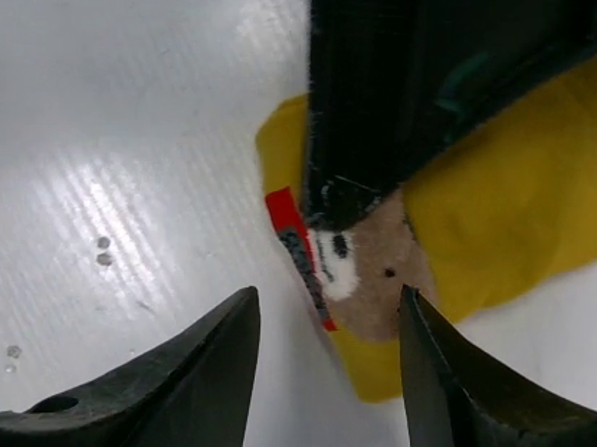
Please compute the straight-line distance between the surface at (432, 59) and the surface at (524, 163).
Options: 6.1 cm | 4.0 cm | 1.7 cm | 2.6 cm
6.1 cm

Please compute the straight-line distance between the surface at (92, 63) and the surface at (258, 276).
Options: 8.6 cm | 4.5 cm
8.6 cm

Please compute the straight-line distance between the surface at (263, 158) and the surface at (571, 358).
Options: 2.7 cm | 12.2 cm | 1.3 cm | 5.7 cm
12.2 cm

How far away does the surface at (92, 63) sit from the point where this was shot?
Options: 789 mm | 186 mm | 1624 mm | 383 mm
186 mm

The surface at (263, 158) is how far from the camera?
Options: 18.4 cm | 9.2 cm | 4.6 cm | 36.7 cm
18.4 cm

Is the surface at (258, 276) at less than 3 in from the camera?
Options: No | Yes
No

